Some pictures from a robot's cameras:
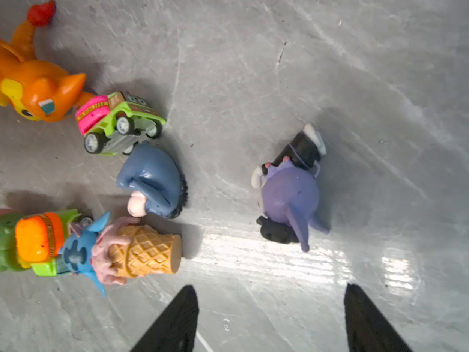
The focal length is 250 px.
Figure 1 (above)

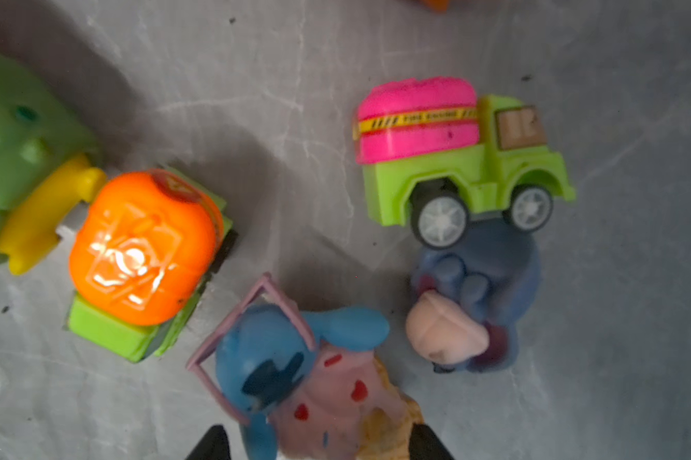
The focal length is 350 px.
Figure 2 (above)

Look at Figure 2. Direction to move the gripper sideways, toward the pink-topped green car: right.
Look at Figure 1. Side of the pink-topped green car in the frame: left.
